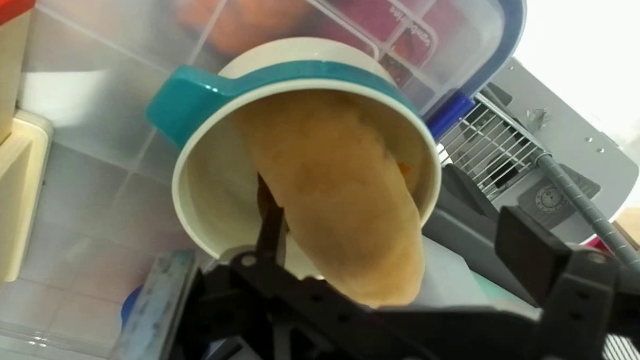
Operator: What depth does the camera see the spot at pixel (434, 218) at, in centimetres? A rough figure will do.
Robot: 37 cm
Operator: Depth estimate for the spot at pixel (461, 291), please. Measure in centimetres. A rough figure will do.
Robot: 33 cm
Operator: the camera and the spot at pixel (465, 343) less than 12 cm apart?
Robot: Yes
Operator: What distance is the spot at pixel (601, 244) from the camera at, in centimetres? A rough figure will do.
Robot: 65 cm
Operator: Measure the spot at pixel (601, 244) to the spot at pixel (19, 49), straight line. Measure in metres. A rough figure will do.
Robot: 0.78 m
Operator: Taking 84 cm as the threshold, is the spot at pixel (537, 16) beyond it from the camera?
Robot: Yes
